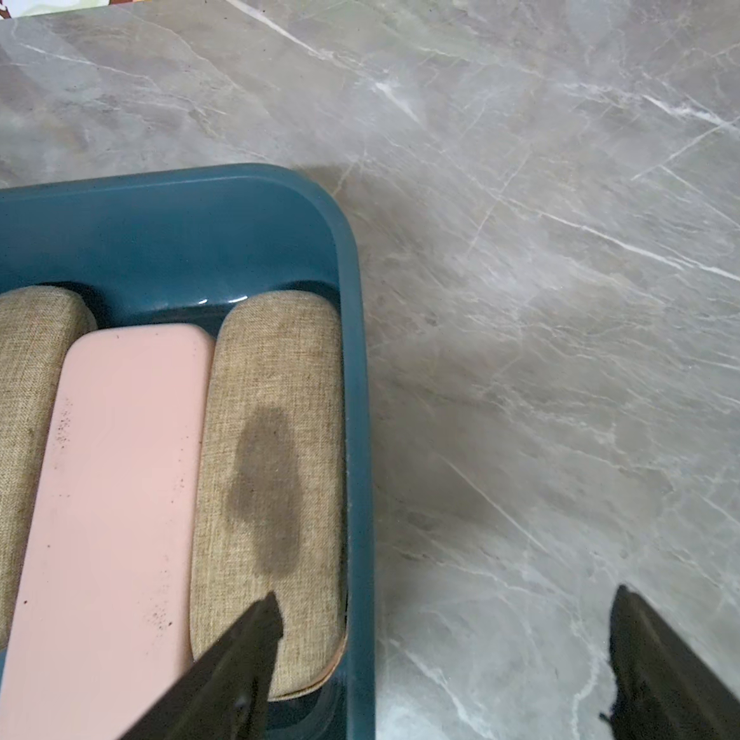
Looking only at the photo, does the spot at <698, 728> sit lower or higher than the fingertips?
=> Lower.
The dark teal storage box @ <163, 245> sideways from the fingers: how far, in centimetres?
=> 13.3 cm left.
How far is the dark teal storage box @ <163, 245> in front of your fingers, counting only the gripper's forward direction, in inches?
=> Approximately 5.9 in.
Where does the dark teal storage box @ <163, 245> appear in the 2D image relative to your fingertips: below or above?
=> Above.
